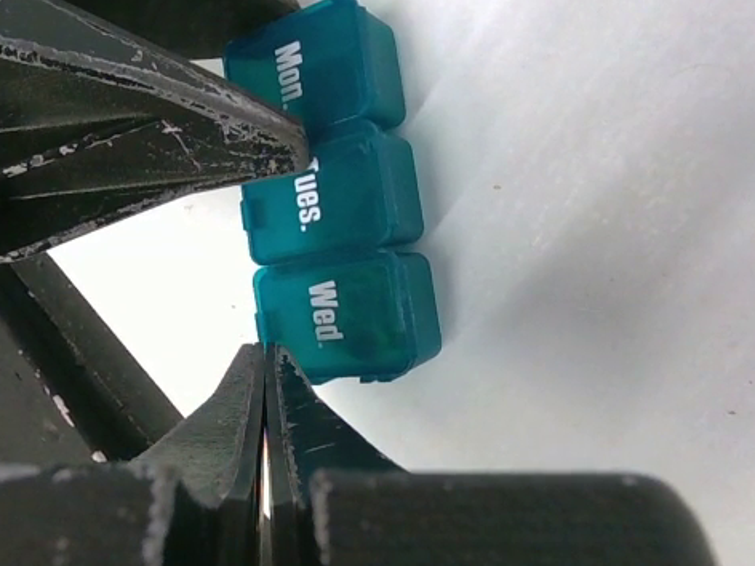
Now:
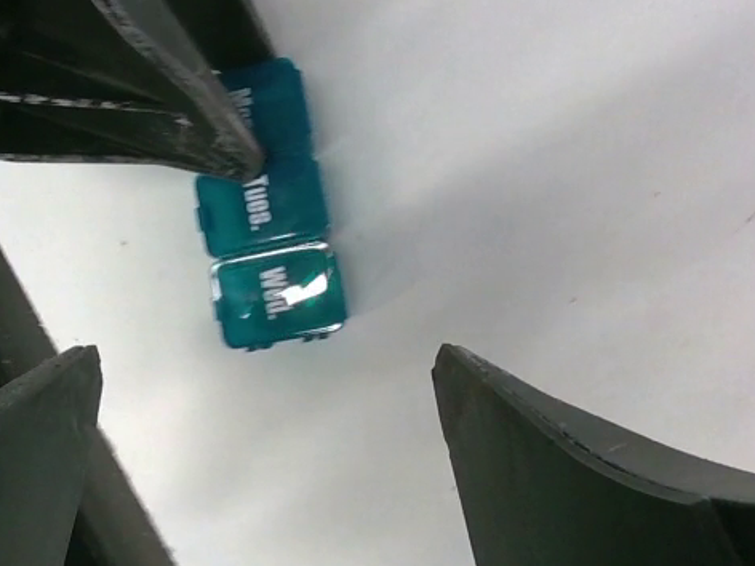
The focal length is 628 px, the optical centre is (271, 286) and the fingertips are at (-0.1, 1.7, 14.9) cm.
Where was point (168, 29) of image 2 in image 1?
[63, 23]
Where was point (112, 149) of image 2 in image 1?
[125, 199]
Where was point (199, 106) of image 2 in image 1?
[166, 98]
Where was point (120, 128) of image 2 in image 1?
[123, 171]
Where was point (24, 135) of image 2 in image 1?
[25, 223]
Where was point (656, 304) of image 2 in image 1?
out of view
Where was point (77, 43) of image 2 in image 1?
out of view
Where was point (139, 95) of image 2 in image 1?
[101, 121]
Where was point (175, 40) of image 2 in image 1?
[80, 32]
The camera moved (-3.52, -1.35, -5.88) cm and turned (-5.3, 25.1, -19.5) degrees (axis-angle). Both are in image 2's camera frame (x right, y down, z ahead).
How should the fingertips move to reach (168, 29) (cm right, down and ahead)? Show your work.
In image 1: (63, 23)
Lens distortion: small
Without the rotation = (63, 23) rotated by (5.3, -25.1, 19.5) degrees = (-178, -259)
Shift in x = -178 - 168 = -346 px
Pixels from centre = -178 - 271 = -449 px
Depth = (focal length · move right - pixels from centre · move ahead) / shift = (628 · (-3.52) - (-449) · (-5.88)) / (-346) = (-2210.56 - 2640.12) / (-346) = -4850.68 / (-346) = 14.0 cm
Right of the camera = (x - centre x) · depth / focal length = (168 - 271) · 14.0 / 628 = -2.3 cm
Down from the camera = (y - centre y) · depth / focal length = (29 - 286) · 14.0 / 628 = -5.7 cm
Offset = (right, down, depth) - fingertips = (-2.3, -5.7, 14.0) - (-0.1, 1.7, 14.9) = (-2.2, -7.4, -0.9) cm
Between the fingers? no
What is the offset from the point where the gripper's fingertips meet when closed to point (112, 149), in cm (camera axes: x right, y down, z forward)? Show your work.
In image 1: (125, 199)
Lens distortion: small
Without the rotation = (125, 199) rotated by (5.3, -25.1, 19.5) degrees = (-161, 3)
Shift in x = -161 - 112 = -273 px
Pixels from centre = -161 - 271 = -432 px
Depth = (focal length · move right - pixels from centre · move ahead) / shift = (628 · (-3.52) - (-432) · (-5.88)) / (-273) = (-2210.56 - 2540.16) / (-273) = -4750.72 / (-273) = 17.4 cm
Right of the camera = (x - centre x) · depth / focal length = (112 - 271) · 17.4 / 628 = -4.4 cm
Down from the camera = (y - centre y) · depth / focal length = (149 - 286) · 17.4 / 628 = -3.8 cm
Offset = (right, down, depth) - fingertips = (-4.4, -3.8, 17.4) - (-0.1, 1.7, 14.9) = (-4.3, -5.5, 2.5) cm
Between the fingers? no
